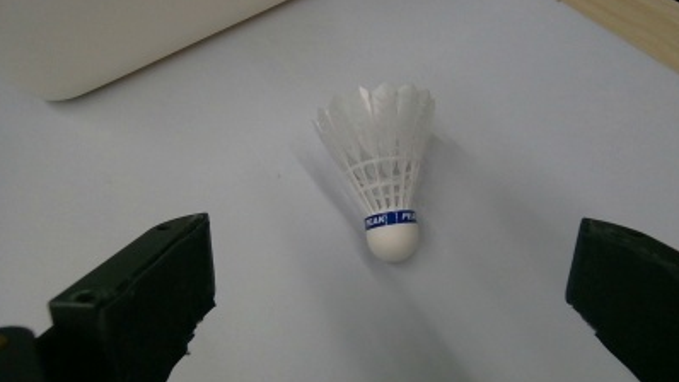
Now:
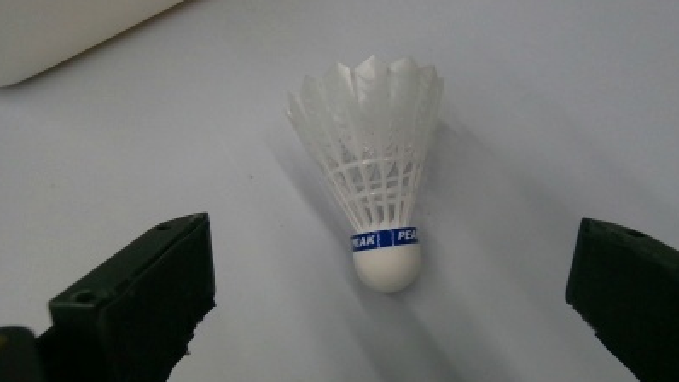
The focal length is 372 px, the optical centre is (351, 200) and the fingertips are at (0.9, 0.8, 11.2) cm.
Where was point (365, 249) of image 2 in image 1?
[376, 227]
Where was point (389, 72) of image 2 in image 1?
[397, 94]
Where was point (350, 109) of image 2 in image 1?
[367, 121]
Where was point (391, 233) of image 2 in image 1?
[395, 214]
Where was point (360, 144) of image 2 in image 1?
[374, 146]
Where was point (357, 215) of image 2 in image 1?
[370, 202]
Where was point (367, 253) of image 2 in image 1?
[377, 230]
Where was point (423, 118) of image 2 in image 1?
[421, 128]
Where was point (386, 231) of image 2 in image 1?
[392, 212]
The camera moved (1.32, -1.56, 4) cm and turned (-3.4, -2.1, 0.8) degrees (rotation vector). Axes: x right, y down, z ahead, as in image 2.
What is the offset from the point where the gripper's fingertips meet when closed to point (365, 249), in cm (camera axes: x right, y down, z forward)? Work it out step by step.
Same point in image 1: (376, 227)
Lens distortion: small
Corrected for the turn = (376, 227) rotated by (3.4, 2.1, -0.8) degrees = (390, 204)
Shift in y = 204 − 249 = -45 px
Pixels from centre = 204 − 200 = 4 px
Depth = (focal length × move down − pixels from centre × move ahead) / shift = (372 × (-1.56) − 4 × 4) / (-45) = (-580.32 − 16) / (-45) = -596.32 / (-45) = 13.3 cm
Right of the camera = (x − centre x) × depth / focal length = (365 − 351) × 13.3 / 372 = 0.5 cm
Down from the camera = (y − centre y) × depth / focal length = (249 − 200) × 13.3 / 372 = 1.8 cm
From the fingertips = (right, down, depth) − fingertips = (0.5, 1.8, 13.3) − (0.9, 0.8, 11.2) = (-0.4, 1.0, 2.1) cm
Would the fingertips close on that exact spot? no
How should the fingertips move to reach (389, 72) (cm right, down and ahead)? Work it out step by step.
Same point in image 1: (397, 94)
Lens distortion: small
Corrected for the turn = (397, 94) rotated by (3.4, 2.1, -0.8) degrees = (410, 68)
Shift in x = 410 − 389 = 21 px
Pixels from centre = 410 − 351 = 59 px
Depth = (focal length × move right − pixels from centre × move ahead) / shift = (372 × 1.32 − 59 × 4) / 21 = (491.04 − 236) / 21 = 255.04 / 21 = 12.1 cm
Right of the camera = (x − centre x) × depth / focal length = (389 − 351) × 12.1 / 372 = 1.2 cm
Down from the camera = (y − centre y) × depth / focal length = (72 − 200) × 12.1 / 372 = -4.2 cm
From the fingertips = (right, down, depth) − fingertips = (1.2, -4.2, 12.1) − (0.9, 0.8, 11.2) = (0.3, -5.0, 0.9) cm
Would the fingertips close on that exact spot? no
